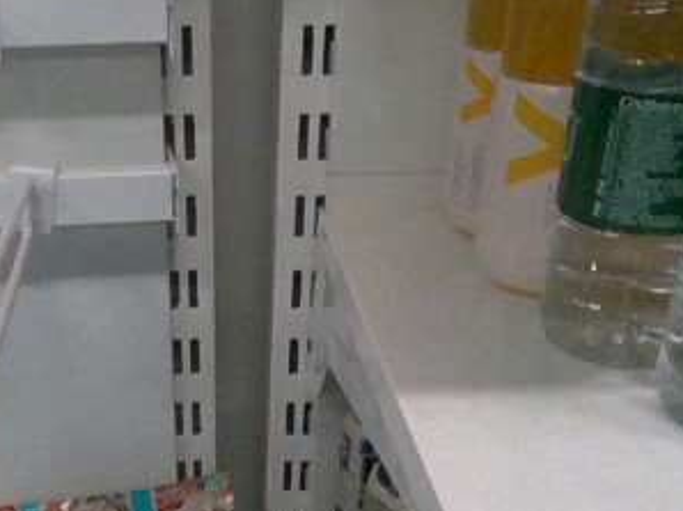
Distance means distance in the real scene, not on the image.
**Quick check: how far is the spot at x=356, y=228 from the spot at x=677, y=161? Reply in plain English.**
The direct distance between the spot at x=356, y=228 and the spot at x=677, y=161 works out to 21.5 cm.

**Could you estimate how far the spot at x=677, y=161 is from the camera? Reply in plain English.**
Measured from the camera, the spot at x=677, y=161 is 36.5 cm away.

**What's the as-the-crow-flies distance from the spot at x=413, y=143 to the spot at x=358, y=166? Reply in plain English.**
Measured point to point, the spot at x=413, y=143 and the spot at x=358, y=166 are 3.4 cm apart.

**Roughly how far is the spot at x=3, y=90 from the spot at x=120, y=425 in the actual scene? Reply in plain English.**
The segment joining the spot at x=3, y=90 and the spot at x=120, y=425 has a length of 23.5 cm.

